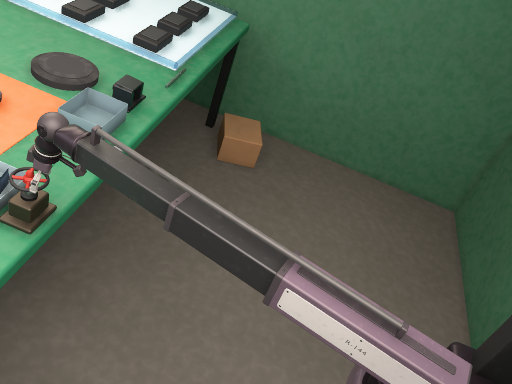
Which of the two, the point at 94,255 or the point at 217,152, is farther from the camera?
the point at 217,152

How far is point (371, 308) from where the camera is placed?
94.4 centimetres

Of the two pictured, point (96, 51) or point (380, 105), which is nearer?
point (96, 51)

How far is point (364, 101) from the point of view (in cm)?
335.0

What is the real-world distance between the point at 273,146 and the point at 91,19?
1579mm

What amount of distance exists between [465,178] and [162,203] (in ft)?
9.641

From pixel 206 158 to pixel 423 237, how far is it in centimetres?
154.0

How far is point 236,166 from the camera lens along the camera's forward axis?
3.241 meters

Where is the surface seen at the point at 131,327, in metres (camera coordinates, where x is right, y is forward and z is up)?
(-0.536, 2.102, -0.583)

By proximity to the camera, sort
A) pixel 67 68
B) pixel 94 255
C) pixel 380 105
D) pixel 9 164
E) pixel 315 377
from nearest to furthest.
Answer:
1. pixel 9 164
2. pixel 67 68
3. pixel 315 377
4. pixel 94 255
5. pixel 380 105

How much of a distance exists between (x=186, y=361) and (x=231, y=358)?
0.660 ft

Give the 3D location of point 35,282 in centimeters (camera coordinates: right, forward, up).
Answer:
(-96.0, 212.7, -39.4)

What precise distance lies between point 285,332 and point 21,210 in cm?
141.8

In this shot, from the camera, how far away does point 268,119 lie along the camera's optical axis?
3.614m

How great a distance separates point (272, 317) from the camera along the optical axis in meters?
2.373

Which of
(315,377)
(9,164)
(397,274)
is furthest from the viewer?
(397,274)

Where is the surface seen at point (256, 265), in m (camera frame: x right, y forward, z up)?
(0.001, 1.000, -0.150)

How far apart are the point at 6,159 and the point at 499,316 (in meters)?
2.348

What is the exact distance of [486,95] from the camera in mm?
3121

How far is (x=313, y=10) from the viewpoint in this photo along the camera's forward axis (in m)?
3.109

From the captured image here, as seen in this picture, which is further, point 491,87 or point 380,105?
point 380,105

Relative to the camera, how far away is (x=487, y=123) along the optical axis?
3.216m

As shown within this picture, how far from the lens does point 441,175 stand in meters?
3.503
